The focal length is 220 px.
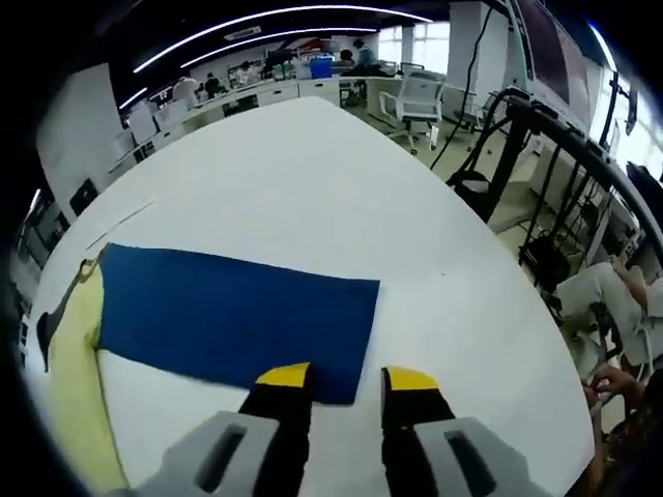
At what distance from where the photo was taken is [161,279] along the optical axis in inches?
6.88

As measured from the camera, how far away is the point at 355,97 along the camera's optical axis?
332.8 centimetres

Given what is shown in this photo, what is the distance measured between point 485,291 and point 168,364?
0.269 meters

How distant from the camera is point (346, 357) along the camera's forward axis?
0.130 m

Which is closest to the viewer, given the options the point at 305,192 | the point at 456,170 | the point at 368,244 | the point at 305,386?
the point at 305,386

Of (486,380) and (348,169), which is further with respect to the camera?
(348,169)

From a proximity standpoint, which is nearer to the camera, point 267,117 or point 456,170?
point 267,117

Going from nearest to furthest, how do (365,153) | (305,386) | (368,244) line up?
(305,386), (368,244), (365,153)

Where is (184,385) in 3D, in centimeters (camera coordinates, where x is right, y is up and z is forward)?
(-12.1, -9.2, 11.6)

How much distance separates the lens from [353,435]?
0.101m

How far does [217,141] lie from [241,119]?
21.0 centimetres

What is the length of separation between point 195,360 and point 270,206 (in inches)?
7.02

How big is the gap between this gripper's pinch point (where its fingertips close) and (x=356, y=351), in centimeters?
0.5

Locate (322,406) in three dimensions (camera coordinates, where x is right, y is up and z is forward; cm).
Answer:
(-1.2, -8.6, 11.3)

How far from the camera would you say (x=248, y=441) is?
1.74 inches

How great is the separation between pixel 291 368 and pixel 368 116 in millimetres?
3591

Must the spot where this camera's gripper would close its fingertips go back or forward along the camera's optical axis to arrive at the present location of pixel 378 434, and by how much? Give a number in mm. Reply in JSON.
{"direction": "back", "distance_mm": 27}

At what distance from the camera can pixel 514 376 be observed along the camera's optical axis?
0.107 metres

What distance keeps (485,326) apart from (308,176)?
10.25 inches

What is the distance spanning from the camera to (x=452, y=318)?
0.466 ft

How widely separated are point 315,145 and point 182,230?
253 mm

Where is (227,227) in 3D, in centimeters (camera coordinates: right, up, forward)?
(-12.9, 4.3, 21.8)

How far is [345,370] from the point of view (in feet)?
0.412

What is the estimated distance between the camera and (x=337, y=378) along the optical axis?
0.122 metres

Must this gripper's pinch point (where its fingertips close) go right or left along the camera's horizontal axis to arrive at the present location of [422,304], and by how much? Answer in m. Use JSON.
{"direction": "right", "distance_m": 0.047}

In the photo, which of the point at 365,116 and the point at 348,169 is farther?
the point at 365,116

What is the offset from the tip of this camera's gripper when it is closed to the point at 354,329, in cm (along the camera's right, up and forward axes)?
(-0.3, 1.2, 1.4)
